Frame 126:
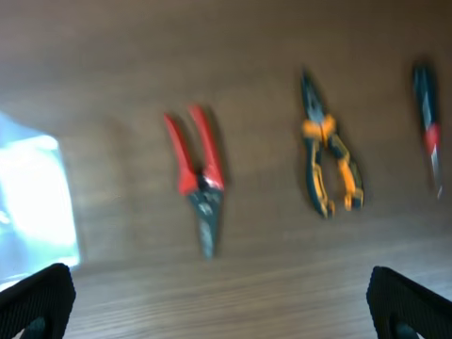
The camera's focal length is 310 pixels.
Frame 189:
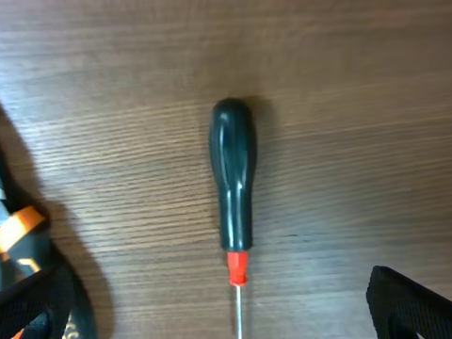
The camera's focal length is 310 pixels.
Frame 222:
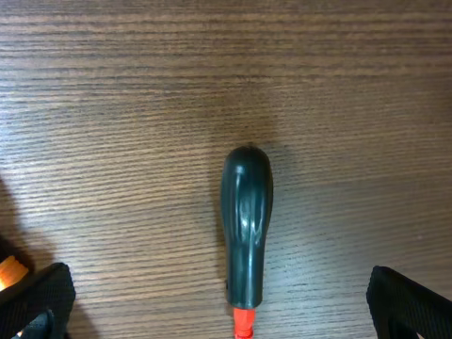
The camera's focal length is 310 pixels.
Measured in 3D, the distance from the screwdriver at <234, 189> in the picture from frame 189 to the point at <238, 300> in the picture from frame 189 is 7.8 cm.
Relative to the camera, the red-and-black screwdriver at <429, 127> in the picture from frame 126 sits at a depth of 33.7 cm.
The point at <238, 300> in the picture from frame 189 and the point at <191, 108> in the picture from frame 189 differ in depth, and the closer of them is the point at <191, 108> in the picture from frame 189.
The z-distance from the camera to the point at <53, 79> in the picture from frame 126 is 36.0 cm.
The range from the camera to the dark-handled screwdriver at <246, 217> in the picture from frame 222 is 13.0 cm.
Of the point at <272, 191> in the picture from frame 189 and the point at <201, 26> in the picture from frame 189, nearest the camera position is the point at <201, 26> in the picture from frame 189.
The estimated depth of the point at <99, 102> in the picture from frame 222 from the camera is 13.0 cm.
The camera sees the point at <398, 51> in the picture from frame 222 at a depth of 13.8 cm.
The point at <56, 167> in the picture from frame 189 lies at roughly 16.0 cm from the camera.
